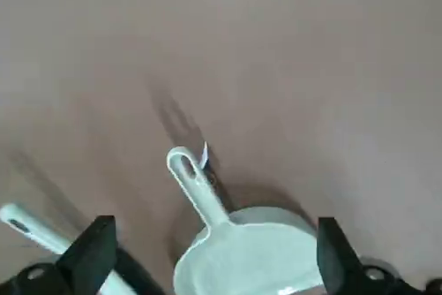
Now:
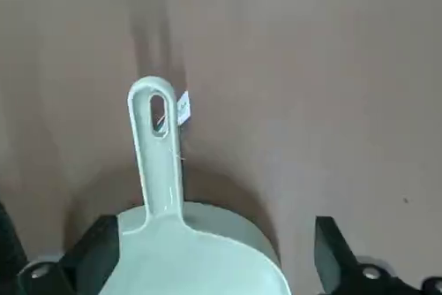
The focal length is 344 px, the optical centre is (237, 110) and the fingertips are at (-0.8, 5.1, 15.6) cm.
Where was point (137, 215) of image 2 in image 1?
[205, 229]
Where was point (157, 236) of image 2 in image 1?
[221, 238]
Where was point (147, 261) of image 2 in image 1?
[223, 259]
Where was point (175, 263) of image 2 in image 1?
[244, 252]
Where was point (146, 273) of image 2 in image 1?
[230, 264]
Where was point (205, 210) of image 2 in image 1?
[246, 211]
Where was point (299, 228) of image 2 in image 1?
[317, 202]
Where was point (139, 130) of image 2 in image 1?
[182, 180]
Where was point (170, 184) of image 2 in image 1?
[215, 204]
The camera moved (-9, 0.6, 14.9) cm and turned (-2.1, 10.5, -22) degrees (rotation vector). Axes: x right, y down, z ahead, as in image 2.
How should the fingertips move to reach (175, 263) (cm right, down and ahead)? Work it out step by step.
In image 1: (244, 252)
Lens distortion: small
Corrected for the turn = (244, 252) rotated by (2.1, -10.5, 22) degrees = (130, 221)
Shift in x = 130 − 175 = -45 px
Pixels from centre = 130 − 237 = -107 px
Depth = (focal length × move right − pixels from centre × move ahead) / shift = (344 × (-9) − (-107) × 14.9) / (-45) = (-3096 − (-1594.3)) / (-45) = -1501.7 / (-45) = 33.4 cm
Right of the camera = (x − centre x) × depth / focal length = (175 − 237) × 33.4 / 344 = -6.0 cm
Down from the camera = (y − centre y) × depth / focal length = (263 − 110) × 33.4 / 344 = 14.9 cm
Offset = (right, down, depth) − fingertips = (-6.0, 14.9, 33.4) − (-0.8, 5.1, 15.6) = (-5.2, 9.8, 17.8) cm
Between the fingers? no
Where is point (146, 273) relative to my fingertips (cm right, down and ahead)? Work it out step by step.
In image 1: (230, 264)
Lens distortion: small
Corrected for the turn = (230, 264) rotated by (2.1, -10.5, 22) degrees = (111, 228)
Shift in y = 228 − 273 = -45 px
Pixels from centre = 228 − 110 = 118 px
Depth = (focal length × move down − pixels from centre × move ahead) / shift = (344 × 0.6 − 118 × 14.9) / (-45) = (206.4 − 1758.2) / (-45) = -1551.8 / (-45) = 34.5 cm
Right of the camera = (x − centre x) × depth / focal length = (146 − 237) × 34.5 / 344 = -9.1 cm
Down from the camera = (y − centre y) × depth / focal length = (273 − 110) × 34.5 / 344 = 16.3 cm
Offset = (right, down, depth) − fingertips = (-9.1, 16.3, 34.5) − (-0.8, 5.1, 15.6) = (-8.3, 11.2, 18.9) cm
Between the fingers? no
